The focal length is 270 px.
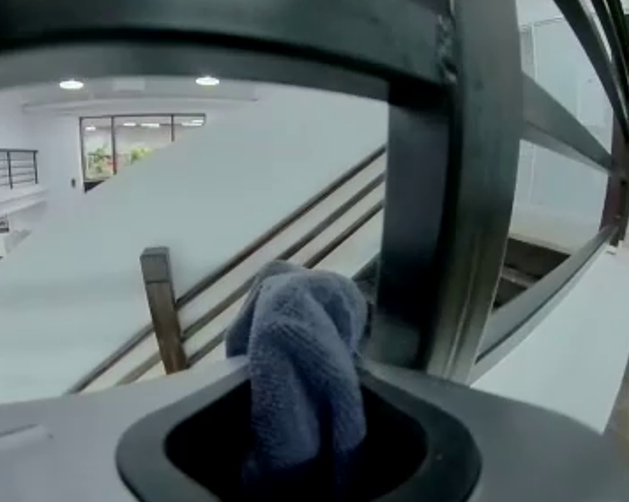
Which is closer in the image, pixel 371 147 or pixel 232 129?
pixel 232 129

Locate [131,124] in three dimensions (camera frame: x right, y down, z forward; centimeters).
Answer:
(-452.5, -304.3, 534.9)

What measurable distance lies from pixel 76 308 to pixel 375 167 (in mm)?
2037

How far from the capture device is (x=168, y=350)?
140.1 centimetres

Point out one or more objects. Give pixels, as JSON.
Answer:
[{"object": "black upright post", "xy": [446, 83]}, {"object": "blue-grey cloth", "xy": [301, 356]}]

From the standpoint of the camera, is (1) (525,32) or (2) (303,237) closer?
(2) (303,237)

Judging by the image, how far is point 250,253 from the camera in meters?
1.508

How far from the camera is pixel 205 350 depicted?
1.545 meters

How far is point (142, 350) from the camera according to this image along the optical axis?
139.8 centimetres

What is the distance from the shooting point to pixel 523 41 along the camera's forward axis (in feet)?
7.140

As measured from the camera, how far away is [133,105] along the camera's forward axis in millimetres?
5030

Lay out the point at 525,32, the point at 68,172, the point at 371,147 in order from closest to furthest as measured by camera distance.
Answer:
the point at 371,147
the point at 525,32
the point at 68,172

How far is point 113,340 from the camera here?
52.22 inches

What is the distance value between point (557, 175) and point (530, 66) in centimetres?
138.8

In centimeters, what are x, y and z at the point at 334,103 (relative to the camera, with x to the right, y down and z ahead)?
(13.1, -92.3, 151.9)

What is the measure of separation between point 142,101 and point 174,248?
6.040m

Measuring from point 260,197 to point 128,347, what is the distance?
3.926 ft

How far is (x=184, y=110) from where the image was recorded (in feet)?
18.798
